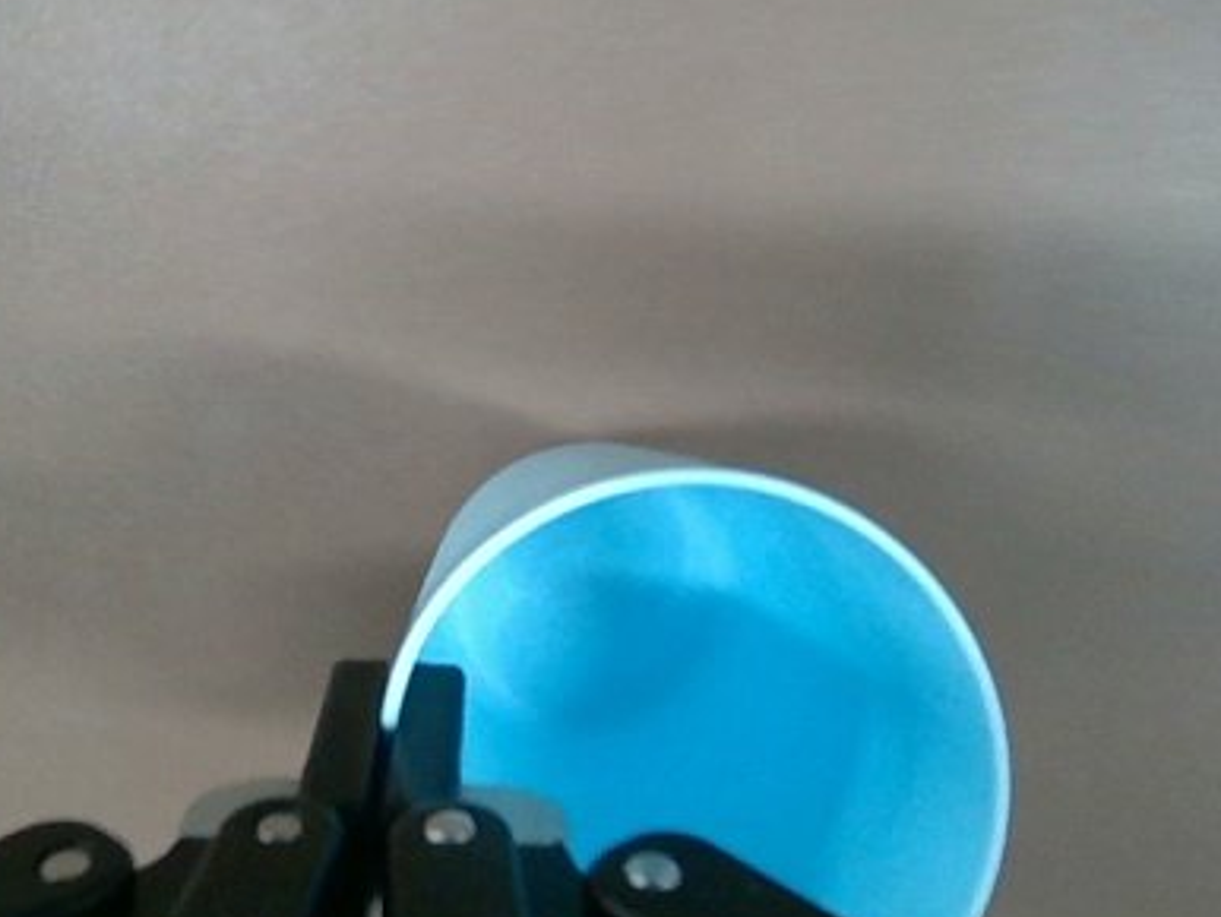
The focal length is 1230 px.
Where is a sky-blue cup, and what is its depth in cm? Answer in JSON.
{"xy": [716, 732], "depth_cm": 20.5}
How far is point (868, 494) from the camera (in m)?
0.25
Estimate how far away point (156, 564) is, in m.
0.25
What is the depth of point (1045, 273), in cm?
23.9
